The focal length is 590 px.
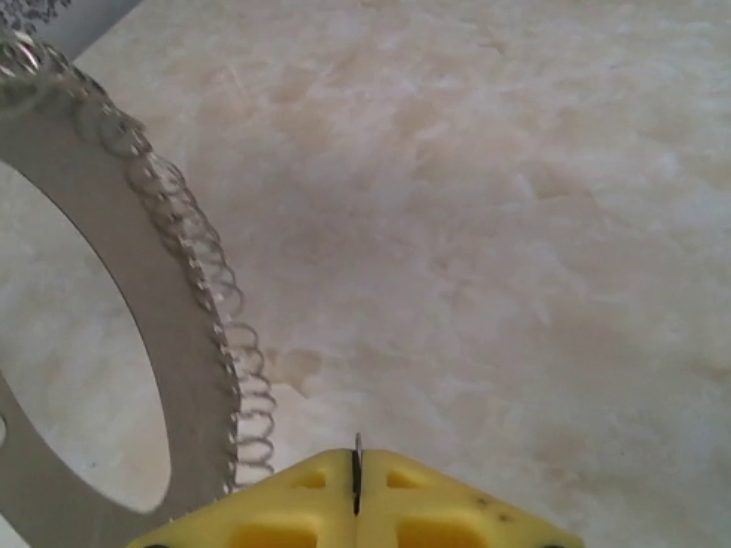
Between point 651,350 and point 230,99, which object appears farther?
point 230,99

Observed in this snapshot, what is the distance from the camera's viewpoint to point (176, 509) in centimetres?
19.4

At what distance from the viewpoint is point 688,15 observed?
1.413 ft

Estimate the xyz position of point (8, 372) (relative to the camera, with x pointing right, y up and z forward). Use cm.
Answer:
(-24.9, -6.9, 40.2)

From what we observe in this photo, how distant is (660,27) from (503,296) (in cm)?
26.2

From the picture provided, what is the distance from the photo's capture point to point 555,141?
1.284ft

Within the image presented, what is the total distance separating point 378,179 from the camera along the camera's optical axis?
416mm

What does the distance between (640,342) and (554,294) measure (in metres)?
0.050

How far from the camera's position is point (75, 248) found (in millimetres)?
466

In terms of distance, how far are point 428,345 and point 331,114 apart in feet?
0.781

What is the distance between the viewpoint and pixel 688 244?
0.318 metres

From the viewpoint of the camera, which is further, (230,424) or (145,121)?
(145,121)

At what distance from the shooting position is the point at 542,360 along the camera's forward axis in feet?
0.988

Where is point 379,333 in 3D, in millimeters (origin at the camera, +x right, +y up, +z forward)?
(8, -34, 338)

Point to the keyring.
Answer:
[184, 344]

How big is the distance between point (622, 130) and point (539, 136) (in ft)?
0.171

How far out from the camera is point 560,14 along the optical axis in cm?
47.6

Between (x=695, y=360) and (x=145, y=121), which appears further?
(x=145, y=121)
